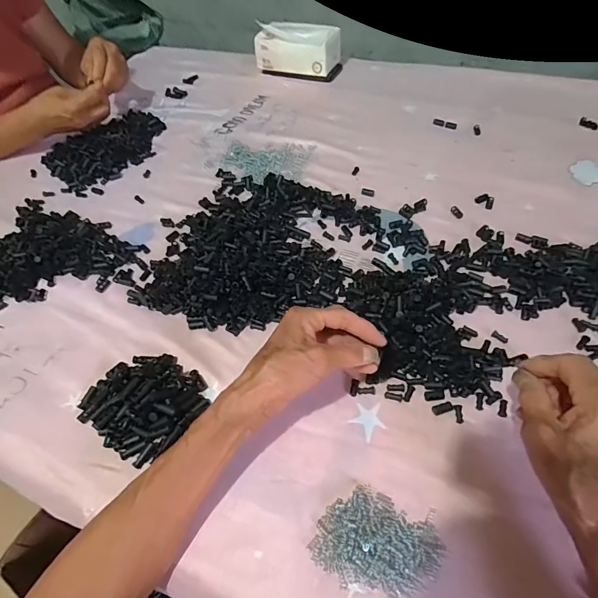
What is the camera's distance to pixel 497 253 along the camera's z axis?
0.475 metres

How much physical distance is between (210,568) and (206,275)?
0.927 ft

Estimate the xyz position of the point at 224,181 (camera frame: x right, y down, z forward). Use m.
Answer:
(-0.118, -0.187, 0.607)

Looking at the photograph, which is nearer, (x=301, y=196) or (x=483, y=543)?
(x=483, y=543)

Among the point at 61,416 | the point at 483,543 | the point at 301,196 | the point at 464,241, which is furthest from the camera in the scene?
the point at 301,196

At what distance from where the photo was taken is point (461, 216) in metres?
0.527

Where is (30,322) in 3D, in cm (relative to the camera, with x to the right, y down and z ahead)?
(-32.0, 2.8, 45.5)

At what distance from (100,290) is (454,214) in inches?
18.85

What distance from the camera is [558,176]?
56.3 centimetres

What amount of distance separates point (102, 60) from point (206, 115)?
204 mm

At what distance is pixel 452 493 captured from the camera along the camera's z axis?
0.325 metres

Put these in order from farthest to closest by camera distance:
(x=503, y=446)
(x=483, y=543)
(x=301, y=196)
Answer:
(x=301, y=196)
(x=503, y=446)
(x=483, y=543)

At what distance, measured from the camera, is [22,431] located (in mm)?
375

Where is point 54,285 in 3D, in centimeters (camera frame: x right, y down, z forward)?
(-31.4, -1.8, 49.0)

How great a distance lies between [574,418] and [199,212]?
1.609 ft

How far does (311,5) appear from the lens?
3.582ft

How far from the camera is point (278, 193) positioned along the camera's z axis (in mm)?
568

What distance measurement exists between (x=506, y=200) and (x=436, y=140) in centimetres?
17.5

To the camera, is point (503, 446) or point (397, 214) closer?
point (503, 446)

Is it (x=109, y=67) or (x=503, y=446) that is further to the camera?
(x=109, y=67)

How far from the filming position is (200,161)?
0.646 metres

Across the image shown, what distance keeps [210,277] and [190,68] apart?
702 mm

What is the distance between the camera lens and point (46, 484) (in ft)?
1.138
